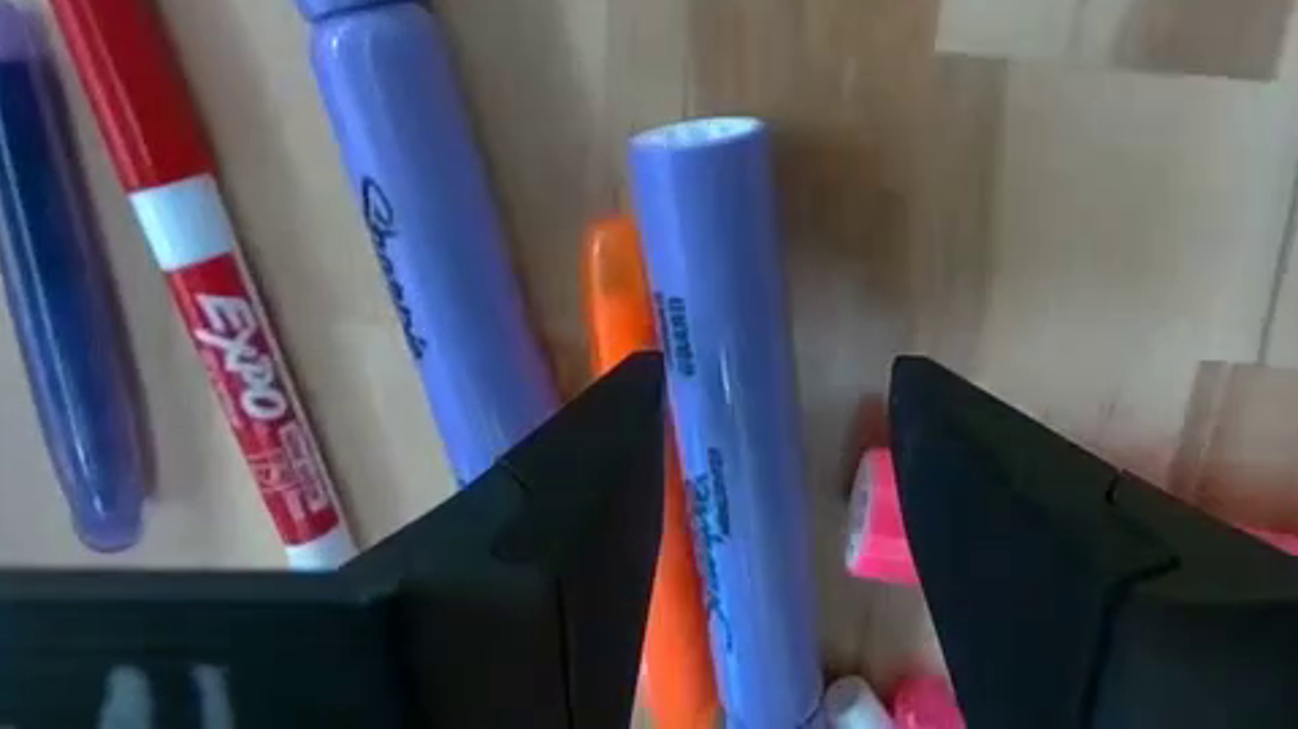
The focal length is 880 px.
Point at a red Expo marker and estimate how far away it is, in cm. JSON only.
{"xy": [166, 231], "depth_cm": 12.6}
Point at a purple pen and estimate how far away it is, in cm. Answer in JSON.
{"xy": [36, 269], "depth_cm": 13.0}
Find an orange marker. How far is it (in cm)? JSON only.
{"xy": [619, 296], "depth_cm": 12.4}
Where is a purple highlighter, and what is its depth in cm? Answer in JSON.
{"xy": [735, 402], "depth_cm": 11.5}
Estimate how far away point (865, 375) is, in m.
0.13
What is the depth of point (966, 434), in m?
0.08
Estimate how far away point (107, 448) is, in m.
0.14
